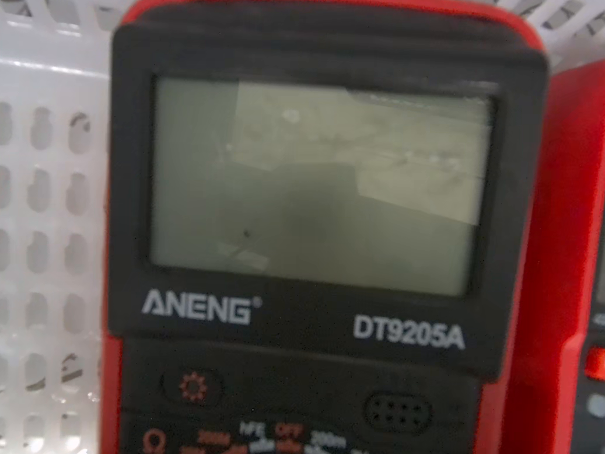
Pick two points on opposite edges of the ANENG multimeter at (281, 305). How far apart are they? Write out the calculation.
Physical size ≈ 7.4 cm
Endpoints: (106, 299), (513, 314)
Size in pixels = √((513 − 106)² + (314 − 299)²) = 407 px
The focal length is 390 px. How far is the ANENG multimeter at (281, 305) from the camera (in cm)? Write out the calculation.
Depth = focal length × physical size ÷ size in pixels = 390 × 7.4 ÷ 407 = 7.1 cm
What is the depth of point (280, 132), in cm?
6.9
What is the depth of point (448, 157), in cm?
6.8
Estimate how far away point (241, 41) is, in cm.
6.8
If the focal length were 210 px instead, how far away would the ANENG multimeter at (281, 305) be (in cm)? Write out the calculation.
Depth = focal length × physical size ÷ size in pixels = 210 × 7.4 ÷ 407 = 3.8 cm
